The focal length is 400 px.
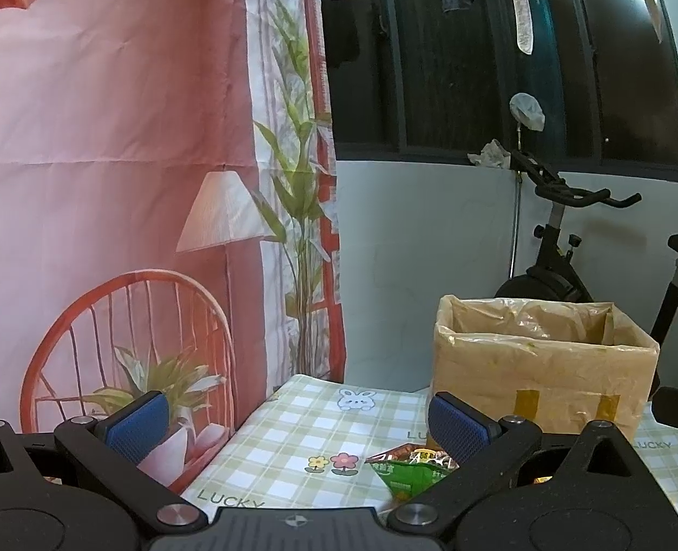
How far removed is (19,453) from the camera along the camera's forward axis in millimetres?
61

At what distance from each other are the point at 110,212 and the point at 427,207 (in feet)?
4.42

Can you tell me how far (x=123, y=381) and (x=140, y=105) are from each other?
358mm

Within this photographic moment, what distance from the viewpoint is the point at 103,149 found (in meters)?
0.40

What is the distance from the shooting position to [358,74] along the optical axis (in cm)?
155.7

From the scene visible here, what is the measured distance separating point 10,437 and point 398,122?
5.637ft

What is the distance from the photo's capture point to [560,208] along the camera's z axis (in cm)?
139.4

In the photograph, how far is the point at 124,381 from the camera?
0.45 meters

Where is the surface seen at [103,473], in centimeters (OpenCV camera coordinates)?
(-4.6, 3.9, 6.3)

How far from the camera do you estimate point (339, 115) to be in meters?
1.54

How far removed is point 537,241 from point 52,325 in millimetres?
1942

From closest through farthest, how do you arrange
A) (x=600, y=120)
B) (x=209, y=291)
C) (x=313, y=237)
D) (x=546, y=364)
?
1. (x=546, y=364)
2. (x=209, y=291)
3. (x=313, y=237)
4. (x=600, y=120)

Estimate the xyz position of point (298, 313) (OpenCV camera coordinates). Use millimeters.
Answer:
(-90, 85, 911)

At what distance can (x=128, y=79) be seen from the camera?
0.42 m

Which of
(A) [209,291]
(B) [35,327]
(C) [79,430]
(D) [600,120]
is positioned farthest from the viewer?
(D) [600,120]

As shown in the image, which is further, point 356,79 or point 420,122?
point 420,122

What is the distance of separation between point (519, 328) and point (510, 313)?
0.092 ft

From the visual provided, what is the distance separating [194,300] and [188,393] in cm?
14.4

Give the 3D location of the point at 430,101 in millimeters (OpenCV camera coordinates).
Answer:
(440, -808, 1732)

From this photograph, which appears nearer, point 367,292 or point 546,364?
point 546,364

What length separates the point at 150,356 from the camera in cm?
49.4

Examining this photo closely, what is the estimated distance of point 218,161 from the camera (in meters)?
0.61

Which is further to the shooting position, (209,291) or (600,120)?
(600,120)
